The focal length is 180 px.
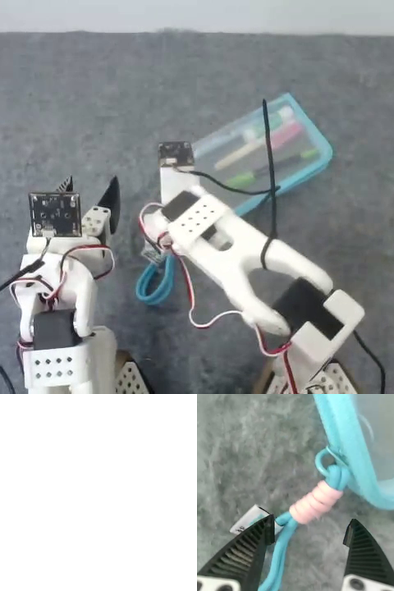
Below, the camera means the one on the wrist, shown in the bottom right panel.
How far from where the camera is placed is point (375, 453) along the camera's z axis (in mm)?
120

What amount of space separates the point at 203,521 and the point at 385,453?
143 millimetres

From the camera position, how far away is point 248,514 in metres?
0.142

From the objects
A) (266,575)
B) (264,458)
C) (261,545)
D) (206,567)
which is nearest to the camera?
(206,567)

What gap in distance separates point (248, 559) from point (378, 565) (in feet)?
0.205

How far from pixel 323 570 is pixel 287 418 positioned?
11.6cm

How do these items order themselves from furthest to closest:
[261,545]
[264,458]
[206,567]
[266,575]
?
[266,575]
[264,458]
[261,545]
[206,567]

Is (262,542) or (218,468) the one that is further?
(218,468)

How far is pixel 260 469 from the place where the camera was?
0.430 ft

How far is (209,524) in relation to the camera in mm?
149

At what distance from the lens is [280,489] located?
0.134 metres

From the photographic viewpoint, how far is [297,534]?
0.466 ft

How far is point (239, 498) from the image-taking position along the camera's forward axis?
13.9 cm

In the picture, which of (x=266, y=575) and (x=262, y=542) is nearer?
(x=262, y=542)

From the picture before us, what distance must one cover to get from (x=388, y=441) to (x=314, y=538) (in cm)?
8.3

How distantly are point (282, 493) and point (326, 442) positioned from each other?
47 mm

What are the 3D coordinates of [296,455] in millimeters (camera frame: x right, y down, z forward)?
(0, -25, 126)

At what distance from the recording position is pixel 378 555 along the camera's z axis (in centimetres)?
9.4

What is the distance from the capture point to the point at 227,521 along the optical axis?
146 millimetres

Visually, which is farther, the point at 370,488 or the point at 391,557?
the point at 391,557

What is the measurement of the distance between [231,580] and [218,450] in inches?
3.59

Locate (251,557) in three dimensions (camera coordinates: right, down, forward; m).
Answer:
(-0.022, 0.032, 0.092)

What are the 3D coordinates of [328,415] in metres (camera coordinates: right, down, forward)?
(0.020, -0.046, 0.111)
